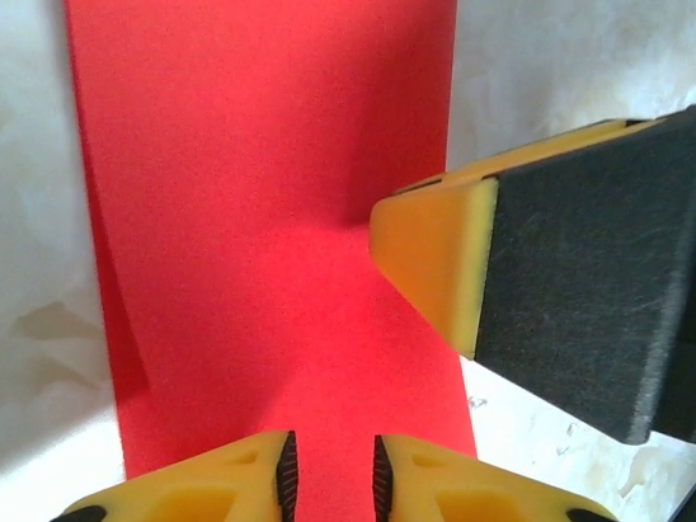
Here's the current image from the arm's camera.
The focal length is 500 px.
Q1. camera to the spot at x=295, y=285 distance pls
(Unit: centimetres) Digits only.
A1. 12.7

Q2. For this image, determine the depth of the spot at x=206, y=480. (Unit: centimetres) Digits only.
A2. 6.9

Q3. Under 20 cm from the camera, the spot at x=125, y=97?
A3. yes

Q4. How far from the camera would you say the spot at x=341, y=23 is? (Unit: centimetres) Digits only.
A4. 12.7

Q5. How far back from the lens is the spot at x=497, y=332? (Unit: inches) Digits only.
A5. 3.8

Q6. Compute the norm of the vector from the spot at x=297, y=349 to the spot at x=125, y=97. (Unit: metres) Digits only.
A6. 0.072

